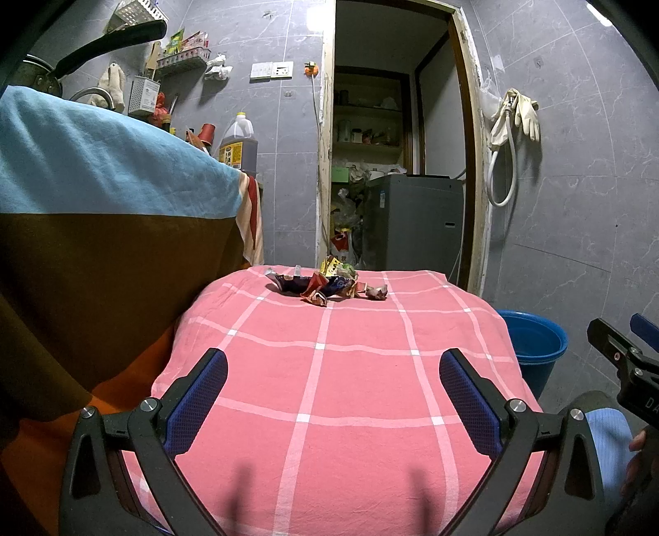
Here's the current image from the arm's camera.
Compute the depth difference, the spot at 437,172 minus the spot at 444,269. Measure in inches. About 10.5 in.
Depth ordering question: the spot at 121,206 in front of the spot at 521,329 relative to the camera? Yes.
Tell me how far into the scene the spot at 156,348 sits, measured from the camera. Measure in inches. Maybe 10.9 in.
